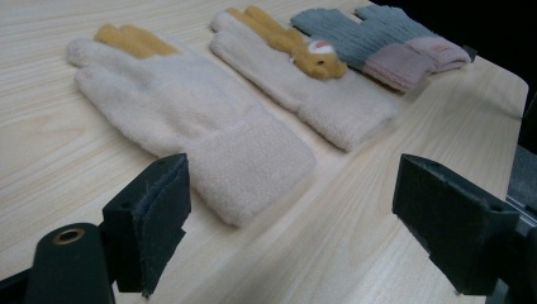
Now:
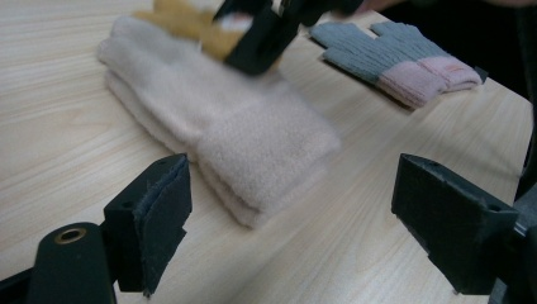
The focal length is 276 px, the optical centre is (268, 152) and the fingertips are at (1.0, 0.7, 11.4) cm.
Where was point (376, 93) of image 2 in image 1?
[363, 78]
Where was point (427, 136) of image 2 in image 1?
[418, 118]
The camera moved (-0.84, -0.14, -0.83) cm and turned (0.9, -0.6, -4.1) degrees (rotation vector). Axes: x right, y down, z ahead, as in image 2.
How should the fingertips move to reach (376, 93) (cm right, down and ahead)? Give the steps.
Match in image 1: (363, 78)
Lens distortion: small
Without the rotation = (363, 78) rotated by (-0.9, 0.6, 4.1) degrees = (371, 89)
Parallax in x = 371 - 376 = -5 px, too small to triangulate
Depth by eye ~ 28.5 cm
Right of the camera = (x - centre x) * depth / focal length = (376 - 268) * 28.5 / 276 = 11.2 cm
Down from the camera = (y - centre y) * depth / focal length = (93 - 152) * 28.5 / 276 = -6.1 cm
Offset = (right, down, depth) - fingertips = (11.2, -6.1, 28.5) - (1.0, 0.7, 11.4) = (10.2, -6.8, 17.1) cm
Would closing now pinch that exact spot? no
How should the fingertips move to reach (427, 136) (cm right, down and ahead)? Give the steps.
Match in image 1: (418, 118)
Lens distortion: small
Without the rotation = (418, 118) rotated by (-0.9, 0.6, 4.1) degrees = (423, 133)
Parallax in x = 423 - 427 = -4 px, too small to triangulate
Depth by eye ~ 25.8 cm
Right of the camera = (x - centre x) * depth / focal length = (427 - 268) * 25.8 / 276 = 14.9 cm
Down from the camera = (y - centre y) * depth / focal length = (136 - 152) * 25.8 / 276 = -1.5 cm
Offset = (right, down, depth) - fingertips = (14.9, -1.5, 25.8) - (1.0, 0.7, 11.4) = (13.9, -2.2, 14.4) cm
Would closing now pinch that exact spot? no
